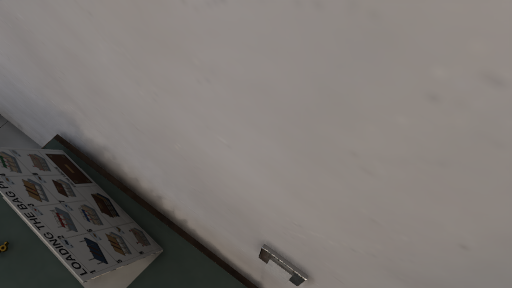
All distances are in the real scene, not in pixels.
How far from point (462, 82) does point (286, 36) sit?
0.319 feet

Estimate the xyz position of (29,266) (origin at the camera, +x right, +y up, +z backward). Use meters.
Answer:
(-0.571, -0.309, -1.001)

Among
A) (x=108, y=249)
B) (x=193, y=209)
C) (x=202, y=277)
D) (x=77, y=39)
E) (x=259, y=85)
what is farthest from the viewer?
(x=202, y=277)

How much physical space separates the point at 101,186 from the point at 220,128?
82.3 centimetres

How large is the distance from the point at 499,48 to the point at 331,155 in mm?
156

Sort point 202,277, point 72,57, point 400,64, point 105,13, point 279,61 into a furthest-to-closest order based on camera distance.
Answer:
point 202,277 > point 72,57 > point 105,13 > point 279,61 > point 400,64

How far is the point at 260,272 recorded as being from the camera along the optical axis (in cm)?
86.9

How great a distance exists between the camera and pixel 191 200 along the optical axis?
2.438ft

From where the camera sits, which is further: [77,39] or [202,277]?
[202,277]

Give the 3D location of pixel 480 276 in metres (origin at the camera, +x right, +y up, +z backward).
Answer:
(0.170, -0.100, -0.301)

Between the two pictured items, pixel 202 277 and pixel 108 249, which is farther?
pixel 202 277

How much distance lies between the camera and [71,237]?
2.735ft

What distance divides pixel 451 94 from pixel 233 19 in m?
0.13

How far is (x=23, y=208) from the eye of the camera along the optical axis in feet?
2.67

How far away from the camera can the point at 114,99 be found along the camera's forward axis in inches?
21.63

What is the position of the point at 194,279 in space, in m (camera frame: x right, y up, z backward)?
(-0.157, -0.345, -1.012)

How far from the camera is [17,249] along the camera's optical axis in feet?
3.34

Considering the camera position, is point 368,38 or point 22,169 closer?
point 368,38

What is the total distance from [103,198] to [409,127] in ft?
3.22

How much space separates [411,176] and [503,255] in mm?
81

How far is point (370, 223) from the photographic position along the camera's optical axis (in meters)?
0.35

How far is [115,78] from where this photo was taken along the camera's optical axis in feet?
1.57

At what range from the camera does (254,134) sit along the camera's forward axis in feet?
1.17
